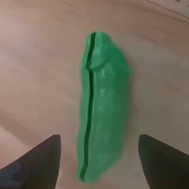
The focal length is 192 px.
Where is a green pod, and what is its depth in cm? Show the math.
Location: (100, 106)
Edges: (100, 175), (107, 34)
Span in pixels = √((107 - 100)² + (175 - 34)²) = 141 px
Actual span ≈ 9.2 cm
Distance = focal length × actual span / span in pixels = 192 × 9.2 / 141 = 12.5 cm
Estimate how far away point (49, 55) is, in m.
0.16
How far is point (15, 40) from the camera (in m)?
0.17
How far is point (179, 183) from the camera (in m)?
0.07
